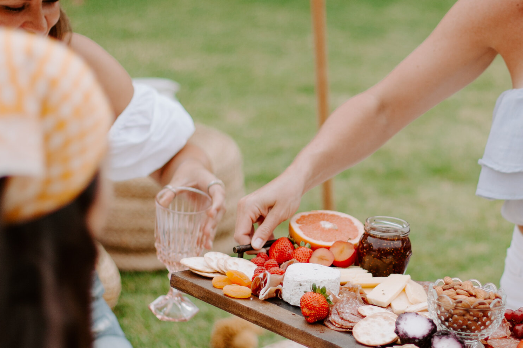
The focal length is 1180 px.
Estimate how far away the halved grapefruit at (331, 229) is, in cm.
291.6
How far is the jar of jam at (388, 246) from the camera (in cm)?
277.1
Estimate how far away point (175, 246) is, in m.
2.90
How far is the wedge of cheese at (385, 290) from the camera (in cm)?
256.2
